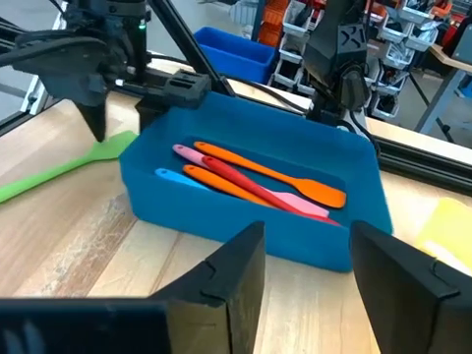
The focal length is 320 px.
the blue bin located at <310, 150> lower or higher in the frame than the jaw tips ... higher
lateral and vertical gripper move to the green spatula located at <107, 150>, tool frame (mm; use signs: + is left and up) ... +209, -44
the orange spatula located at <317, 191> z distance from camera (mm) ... 402
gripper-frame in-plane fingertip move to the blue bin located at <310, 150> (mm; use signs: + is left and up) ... -36, -63
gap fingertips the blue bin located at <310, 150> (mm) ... 337
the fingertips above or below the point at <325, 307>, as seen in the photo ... above
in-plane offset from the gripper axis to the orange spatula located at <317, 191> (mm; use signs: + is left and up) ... -41, -101
